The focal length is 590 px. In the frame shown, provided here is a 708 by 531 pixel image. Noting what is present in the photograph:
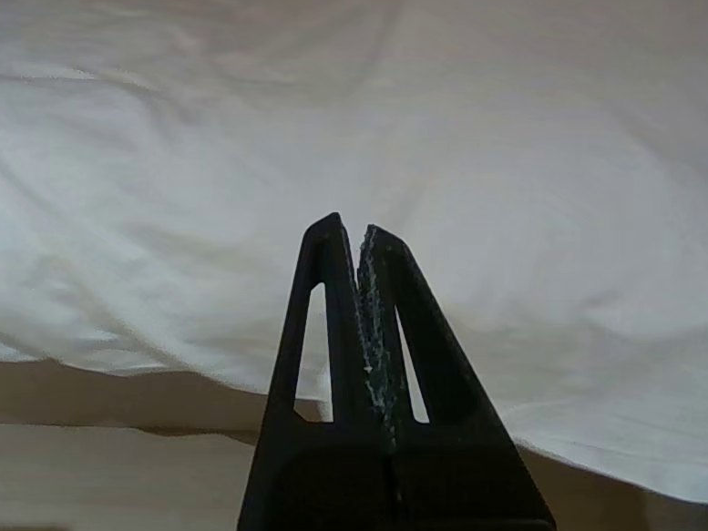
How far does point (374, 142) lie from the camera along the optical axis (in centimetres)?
53.3

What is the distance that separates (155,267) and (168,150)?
110mm

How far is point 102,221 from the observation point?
529 millimetres

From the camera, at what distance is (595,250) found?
466 mm

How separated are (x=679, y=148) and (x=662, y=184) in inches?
1.58

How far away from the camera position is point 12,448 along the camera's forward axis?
36.21 inches

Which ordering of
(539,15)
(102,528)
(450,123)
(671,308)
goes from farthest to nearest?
(102,528) > (539,15) > (450,123) > (671,308)

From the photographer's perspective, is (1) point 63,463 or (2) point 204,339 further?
(1) point 63,463

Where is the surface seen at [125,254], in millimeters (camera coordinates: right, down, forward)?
(-215, -10, 536)

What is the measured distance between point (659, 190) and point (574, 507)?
611 mm

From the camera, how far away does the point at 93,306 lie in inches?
21.80

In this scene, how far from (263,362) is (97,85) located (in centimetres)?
33.0

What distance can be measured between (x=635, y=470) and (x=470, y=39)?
412 millimetres

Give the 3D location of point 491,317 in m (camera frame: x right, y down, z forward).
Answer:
(0.108, 0.042, 0.475)

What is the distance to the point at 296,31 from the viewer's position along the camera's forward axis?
67.9 centimetres

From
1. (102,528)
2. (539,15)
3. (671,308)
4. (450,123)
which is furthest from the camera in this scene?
(102,528)

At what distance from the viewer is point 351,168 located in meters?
0.531

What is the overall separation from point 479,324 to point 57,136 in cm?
42.0

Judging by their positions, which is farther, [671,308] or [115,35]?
[115,35]

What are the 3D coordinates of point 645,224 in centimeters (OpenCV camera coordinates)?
(22.2, -3.1, 46.5)

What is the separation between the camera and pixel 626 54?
0.551 m

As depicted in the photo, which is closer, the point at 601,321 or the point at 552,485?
the point at 601,321

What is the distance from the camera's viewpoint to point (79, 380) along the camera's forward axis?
2.836ft
